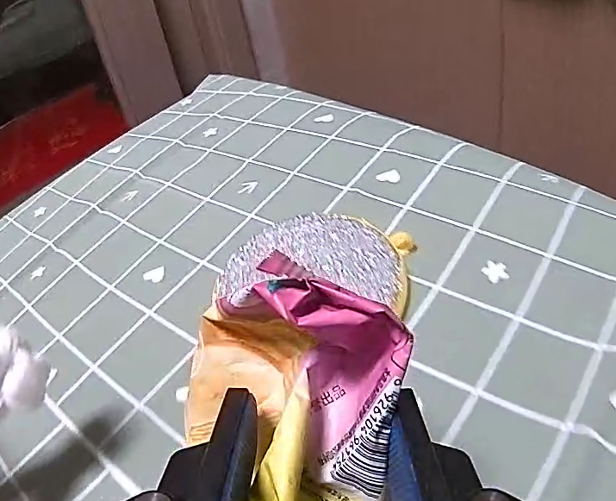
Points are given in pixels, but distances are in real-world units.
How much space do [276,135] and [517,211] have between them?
0.213 meters

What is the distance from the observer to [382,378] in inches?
4.41

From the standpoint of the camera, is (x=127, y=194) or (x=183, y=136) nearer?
(x=127, y=194)

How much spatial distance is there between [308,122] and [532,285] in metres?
0.245

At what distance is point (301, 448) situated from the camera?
104mm

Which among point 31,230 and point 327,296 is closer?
point 327,296

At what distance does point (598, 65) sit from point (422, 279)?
0.337 meters

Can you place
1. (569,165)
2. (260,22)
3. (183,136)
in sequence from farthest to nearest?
(260,22) > (569,165) > (183,136)

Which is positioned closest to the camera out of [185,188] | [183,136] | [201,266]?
[201,266]

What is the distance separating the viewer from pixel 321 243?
32.6 cm

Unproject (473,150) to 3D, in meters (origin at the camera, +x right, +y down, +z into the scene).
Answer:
(0.120, -0.073, 0.370)

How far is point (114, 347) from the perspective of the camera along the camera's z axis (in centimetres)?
30.3

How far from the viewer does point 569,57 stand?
0.474 meters

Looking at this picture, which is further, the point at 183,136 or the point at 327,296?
the point at 183,136

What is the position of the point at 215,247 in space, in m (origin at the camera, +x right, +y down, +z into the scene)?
(-0.061, -0.002, 0.351)

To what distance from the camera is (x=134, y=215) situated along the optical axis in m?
0.398

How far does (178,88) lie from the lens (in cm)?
92.0

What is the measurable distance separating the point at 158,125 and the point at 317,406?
46.3cm

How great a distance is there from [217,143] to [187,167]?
3.7 centimetres

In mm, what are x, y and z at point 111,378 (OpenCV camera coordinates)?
(-113, 73, 286)

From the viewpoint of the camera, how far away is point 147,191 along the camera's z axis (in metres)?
0.417

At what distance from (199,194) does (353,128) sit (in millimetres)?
133

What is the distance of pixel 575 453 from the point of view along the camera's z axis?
201 millimetres
